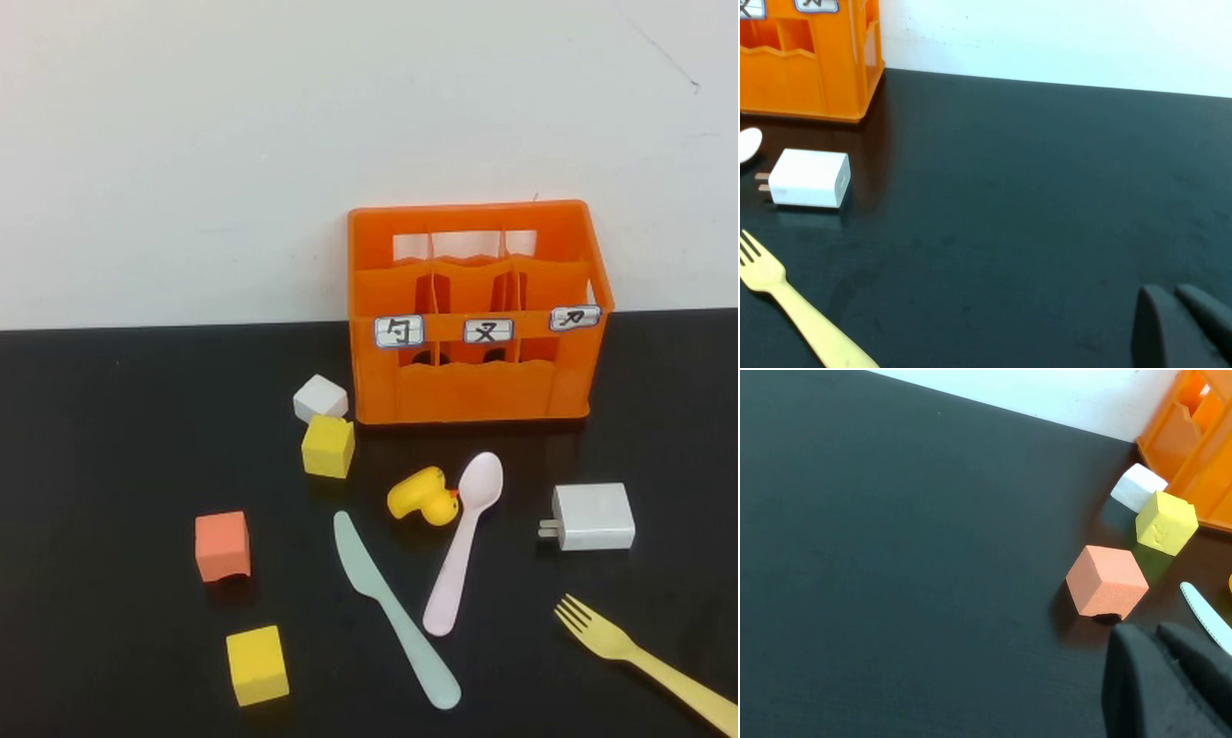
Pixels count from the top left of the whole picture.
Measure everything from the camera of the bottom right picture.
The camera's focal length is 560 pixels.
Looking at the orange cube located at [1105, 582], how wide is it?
6.0 centimetres
